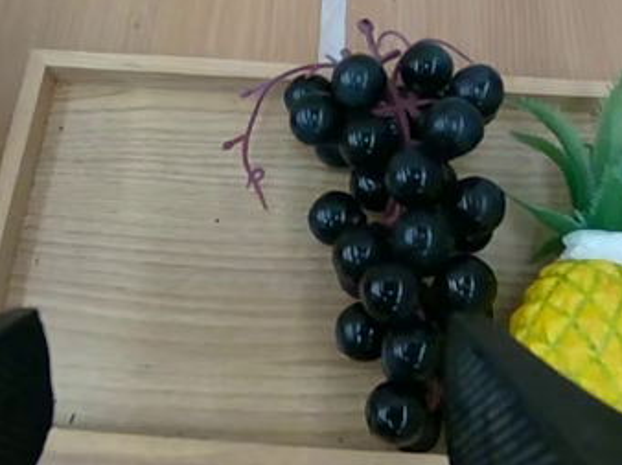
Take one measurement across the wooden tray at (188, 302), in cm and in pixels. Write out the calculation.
Real size ≈ 15.9 cm
Edge pixels: (199, 463), (228, 61)
Size in pixels = √((228 - 199)² + (463 - 61)²) = 403 px
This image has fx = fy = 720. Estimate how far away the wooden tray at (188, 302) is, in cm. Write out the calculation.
Distance = focal length · real size / size in pixels = 720 · 15.9 / 403 = 28.4 cm
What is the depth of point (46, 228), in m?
0.292
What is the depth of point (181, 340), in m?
0.274
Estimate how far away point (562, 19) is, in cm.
34.5
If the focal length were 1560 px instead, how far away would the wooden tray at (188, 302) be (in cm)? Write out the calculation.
Distance = focal length · real size / size in pixels = 1560 · 15.9 / 403 = 61.5 cm
